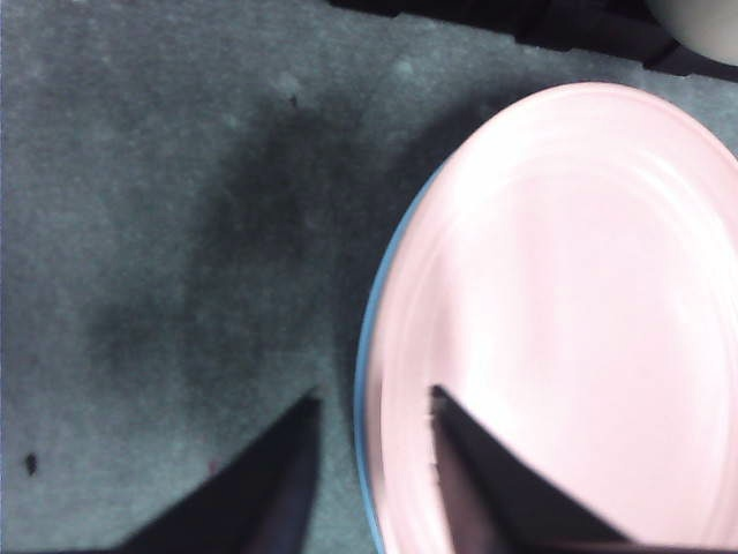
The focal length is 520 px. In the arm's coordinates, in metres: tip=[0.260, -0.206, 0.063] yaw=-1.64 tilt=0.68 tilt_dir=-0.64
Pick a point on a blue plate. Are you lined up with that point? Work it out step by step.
Blue plate: pixel (366, 347)
Spot straight below the gripper: (363, 402)
Offset right in the image ≈ 0.002 m
Offset up in the image ≈ 0.013 m
Image right, in the arm's axes = (cos(yaw), sin(yaw)) = (cos(-1.64), sin(-1.64)) = (-0.069, -0.998)
Image up, in the arm's axes = (-sin(yaw), cos(yaw)) = (0.998, -0.069)
Move = offset right · image right + offset up · image up = 0.002 · (-0.069, -0.998) + 0.013 · (0.998, -0.069) = (0.013, -0.003) m
Target = tip + move = (0.260, -0.206) + (0.013, -0.003) = (0.273, -0.209) m
Distance to move = √(0.013² + (-0.003)²) = 0.013 m
Lined up (within 0.02 m)? 0.013 < 0.02, so yes
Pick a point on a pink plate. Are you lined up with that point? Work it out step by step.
Pink plate: pixel (577, 313)
Spot straight below the gripper: (363, 402)
Offset right in the image ≈ 0.094 m
Offset up in the image ≈ 0.030 m
Image right, in the arm's axes = (cos(yaw), sin(yaw)) = (cos(-1.64), sin(-1.64)) = (-0.069, -0.998)
Image up, in the arm's axes = (-sin(yaw), cos(yaw)) = (0.998, -0.069)
Move = offset right · image right + offset up · image up = 0.094 · (-0.069, -0.998) + 0.030 · (0.998, -0.069) = (0.023, -0.096) m
Target = tip + move = (0.260, -0.206) + (0.023, -0.096) = (0.283, -0.302) m
Distance to move = √(0.023² + (-0.096)²) = 0.099 m
Lined up (within 0.02 m)? 0.099 ≥ 0.02, so no
